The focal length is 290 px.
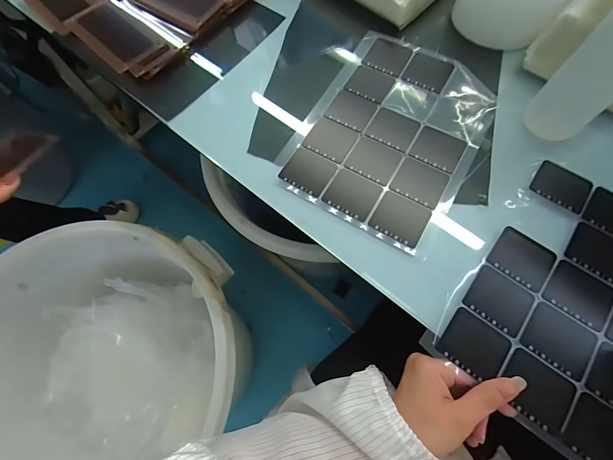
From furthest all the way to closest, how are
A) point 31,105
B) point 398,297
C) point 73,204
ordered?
point 31,105 > point 73,204 > point 398,297

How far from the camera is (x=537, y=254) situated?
0.301 meters

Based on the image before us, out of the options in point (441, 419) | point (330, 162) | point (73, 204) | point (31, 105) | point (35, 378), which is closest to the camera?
point (441, 419)

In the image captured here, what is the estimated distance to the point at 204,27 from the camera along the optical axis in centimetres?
42.6

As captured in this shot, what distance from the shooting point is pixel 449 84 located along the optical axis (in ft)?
1.260

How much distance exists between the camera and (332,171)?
34.5cm

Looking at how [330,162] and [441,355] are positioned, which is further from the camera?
[330,162]

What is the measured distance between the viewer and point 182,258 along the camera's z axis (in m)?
0.524

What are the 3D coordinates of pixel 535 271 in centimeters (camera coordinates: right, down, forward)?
(23.4, 4.2, 29.9)

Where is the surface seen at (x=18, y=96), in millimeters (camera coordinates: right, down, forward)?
(-1266, -587, 1288)

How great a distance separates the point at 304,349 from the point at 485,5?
3.151 feet

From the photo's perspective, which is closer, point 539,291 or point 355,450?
point 355,450

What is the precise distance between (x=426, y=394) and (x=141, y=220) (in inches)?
47.44

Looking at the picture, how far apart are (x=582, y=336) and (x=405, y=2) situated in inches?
17.47

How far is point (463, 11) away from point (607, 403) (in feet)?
1.606

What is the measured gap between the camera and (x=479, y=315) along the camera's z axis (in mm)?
280

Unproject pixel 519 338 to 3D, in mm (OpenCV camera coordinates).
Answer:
(199, 101, 273)

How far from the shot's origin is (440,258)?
300 mm

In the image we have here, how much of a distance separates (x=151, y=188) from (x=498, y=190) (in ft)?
4.004

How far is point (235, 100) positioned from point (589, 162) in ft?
1.903

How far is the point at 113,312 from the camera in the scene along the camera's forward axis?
59.8 cm

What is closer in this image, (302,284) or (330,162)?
(330,162)

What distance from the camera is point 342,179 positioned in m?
0.341
